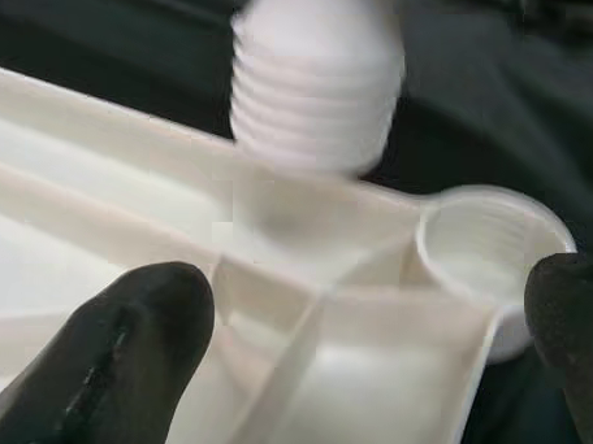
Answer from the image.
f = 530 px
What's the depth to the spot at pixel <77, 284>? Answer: 20.0cm.
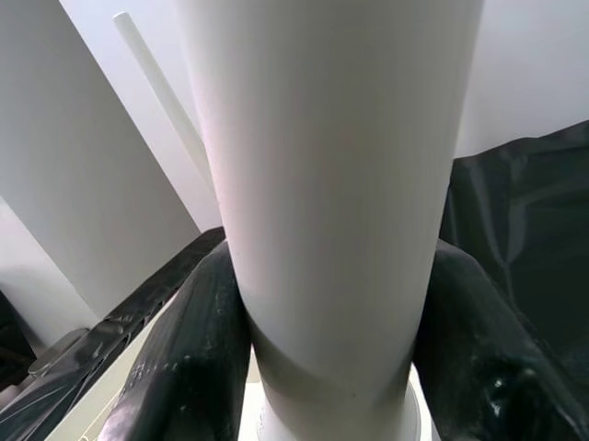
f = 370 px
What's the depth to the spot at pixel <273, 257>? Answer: 5.6cm.
